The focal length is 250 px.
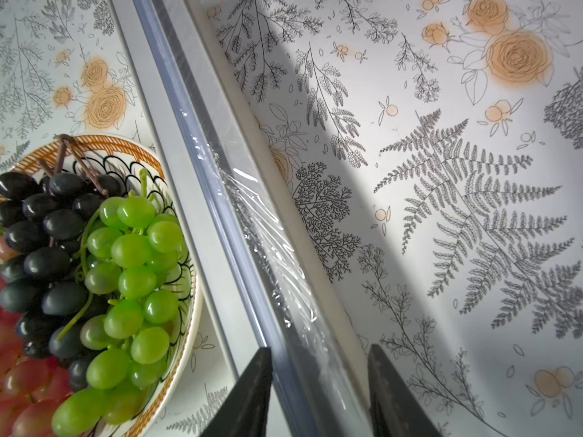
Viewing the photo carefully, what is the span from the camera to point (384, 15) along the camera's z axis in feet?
0.625

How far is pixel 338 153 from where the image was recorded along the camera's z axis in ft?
0.588

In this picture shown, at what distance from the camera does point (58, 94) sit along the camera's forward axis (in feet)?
0.887

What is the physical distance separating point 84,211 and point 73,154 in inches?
1.79

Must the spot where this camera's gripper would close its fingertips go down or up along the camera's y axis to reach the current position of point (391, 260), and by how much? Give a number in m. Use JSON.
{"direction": "up", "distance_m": 0.025}

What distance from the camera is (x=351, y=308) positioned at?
0.156 metres

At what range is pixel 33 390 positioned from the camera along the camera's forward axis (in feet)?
0.537

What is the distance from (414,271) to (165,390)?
0.157 meters

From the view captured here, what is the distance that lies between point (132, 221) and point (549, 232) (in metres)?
0.256

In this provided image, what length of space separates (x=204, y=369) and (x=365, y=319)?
0.379ft

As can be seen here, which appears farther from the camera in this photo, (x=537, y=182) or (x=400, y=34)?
(x=400, y=34)

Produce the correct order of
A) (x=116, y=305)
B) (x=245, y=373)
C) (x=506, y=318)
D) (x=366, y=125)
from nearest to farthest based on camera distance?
(x=245, y=373) → (x=506, y=318) → (x=116, y=305) → (x=366, y=125)

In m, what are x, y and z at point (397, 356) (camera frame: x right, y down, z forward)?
(0.066, 0.079, 0.143)

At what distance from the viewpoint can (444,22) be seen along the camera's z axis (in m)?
0.176

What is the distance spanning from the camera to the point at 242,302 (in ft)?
0.383

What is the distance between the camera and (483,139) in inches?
6.02

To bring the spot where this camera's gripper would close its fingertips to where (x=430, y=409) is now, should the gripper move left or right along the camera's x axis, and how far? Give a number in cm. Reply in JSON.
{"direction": "right", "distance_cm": 7.1}

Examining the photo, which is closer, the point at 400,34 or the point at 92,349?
the point at 92,349

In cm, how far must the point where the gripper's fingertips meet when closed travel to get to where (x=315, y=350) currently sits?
0.9

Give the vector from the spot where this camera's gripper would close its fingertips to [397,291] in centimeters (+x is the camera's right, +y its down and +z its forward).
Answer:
(5.8, -0.8, 5.6)

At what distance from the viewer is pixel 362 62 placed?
18.8 centimetres

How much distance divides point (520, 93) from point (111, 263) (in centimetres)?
29.0

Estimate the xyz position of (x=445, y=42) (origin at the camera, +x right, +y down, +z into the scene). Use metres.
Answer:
(0.116, -0.124, 0.173)

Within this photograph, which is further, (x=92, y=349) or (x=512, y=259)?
(x=92, y=349)

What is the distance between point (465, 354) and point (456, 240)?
6.3 cm

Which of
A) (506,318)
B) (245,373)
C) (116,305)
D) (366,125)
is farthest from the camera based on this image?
(366,125)

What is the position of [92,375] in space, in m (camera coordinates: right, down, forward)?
(-0.106, 0.079, 0.142)
